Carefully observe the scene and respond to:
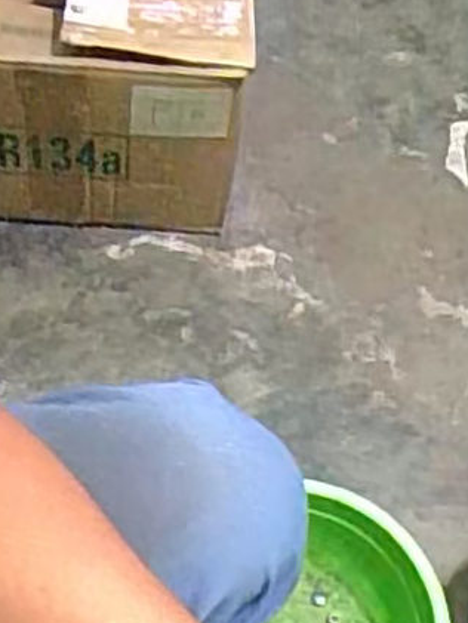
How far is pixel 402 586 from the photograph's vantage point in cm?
79.1

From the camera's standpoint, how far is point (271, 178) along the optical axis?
113.1 centimetres

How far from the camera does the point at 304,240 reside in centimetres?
106.5

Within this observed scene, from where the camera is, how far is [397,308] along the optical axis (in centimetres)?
102.8

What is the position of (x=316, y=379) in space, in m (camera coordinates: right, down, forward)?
(0.080, 0.068, 0.976)

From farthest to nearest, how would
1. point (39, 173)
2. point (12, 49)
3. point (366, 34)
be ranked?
point (366, 34) → point (39, 173) → point (12, 49)

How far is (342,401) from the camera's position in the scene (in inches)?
38.06

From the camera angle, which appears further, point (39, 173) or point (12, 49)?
point (39, 173)

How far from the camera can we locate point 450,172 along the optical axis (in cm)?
116.0

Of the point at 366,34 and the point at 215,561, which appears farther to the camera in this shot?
the point at 366,34

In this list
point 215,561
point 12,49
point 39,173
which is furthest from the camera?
point 39,173

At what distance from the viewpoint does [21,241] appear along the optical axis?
1007 mm

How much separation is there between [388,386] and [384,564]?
0.739 feet

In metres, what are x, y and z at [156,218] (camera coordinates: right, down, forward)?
(-0.080, -0.094, 1.004)

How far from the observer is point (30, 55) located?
2.768ft

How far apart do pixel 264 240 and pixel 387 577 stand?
399 millimetres

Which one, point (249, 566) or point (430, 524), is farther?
point (430, 524)

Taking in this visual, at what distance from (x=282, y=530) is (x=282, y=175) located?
76.8 centimetres

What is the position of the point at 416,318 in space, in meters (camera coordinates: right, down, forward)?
(0.186, 0.008, 1.024)

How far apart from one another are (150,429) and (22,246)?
0.635 metres

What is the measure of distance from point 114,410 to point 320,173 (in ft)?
2.536

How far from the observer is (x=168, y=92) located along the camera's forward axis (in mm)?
873

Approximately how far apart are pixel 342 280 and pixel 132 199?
0.238 m
